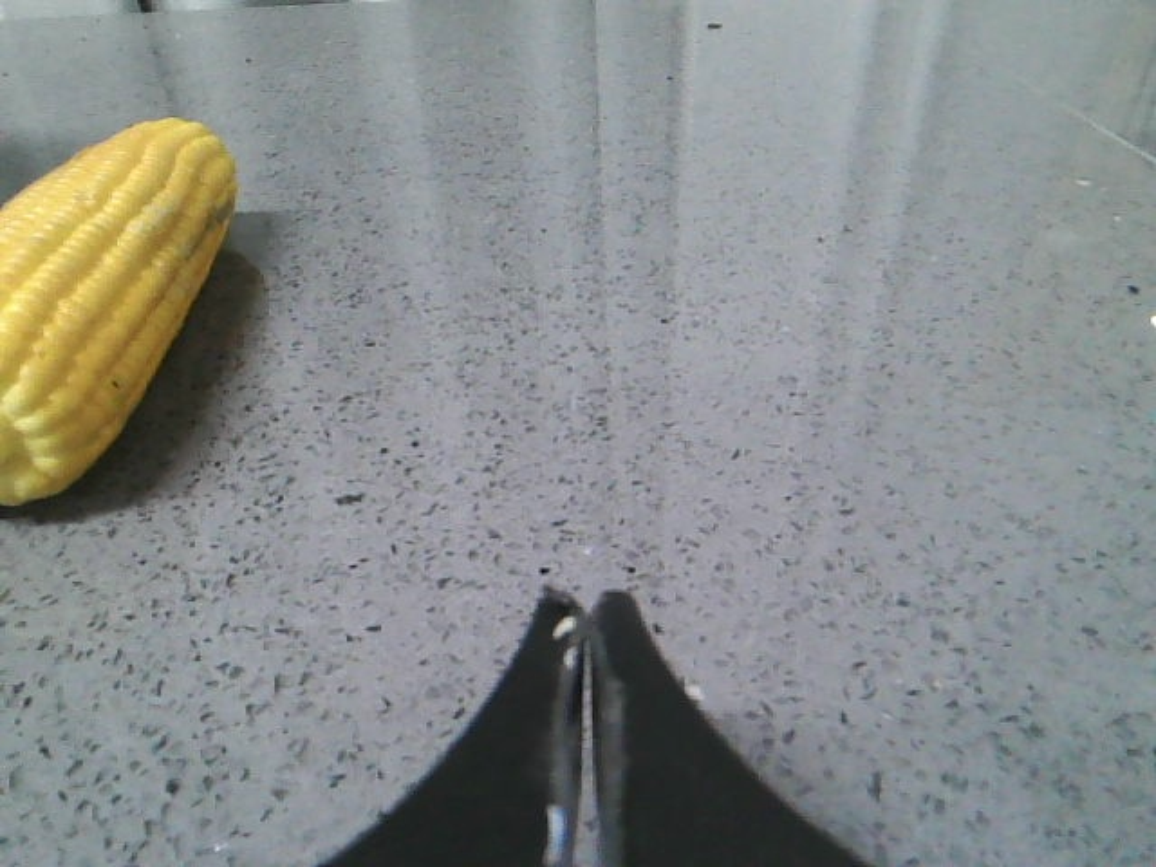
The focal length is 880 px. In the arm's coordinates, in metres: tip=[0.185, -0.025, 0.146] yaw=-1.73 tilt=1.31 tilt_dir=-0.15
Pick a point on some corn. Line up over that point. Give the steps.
Corn: at (100, 298)
Spot straight below the gripper: (602, 817)
Error right in the image ~ -0.108 m
Error up in the image ~ 0.104 m
Image right, in the arm's axes = (cos(yaw), sin(yaw)) = (cos(-1.73), sin(-1.73)) = (-0.159, -0.987)
Image up, in the arm's axes = (-sin(yaw), cos(yaw)) = (0.987, -0.159)
Move = error right * image right + error up * image up = -0.108 * (-0.159, -0.987) + 0.104 * (0.987, -0.159) = (0.120, 0.090) m
Goal = tip + move = (0.185, -0.025) + (0.120, 0.090) = (0.305, 0.065) m
Distance to move = sqrt(0.120**2 + 0.090**2) = 0.150 m
Already lined up (within 0.02 m)? 0.150 >= 0.02, so no
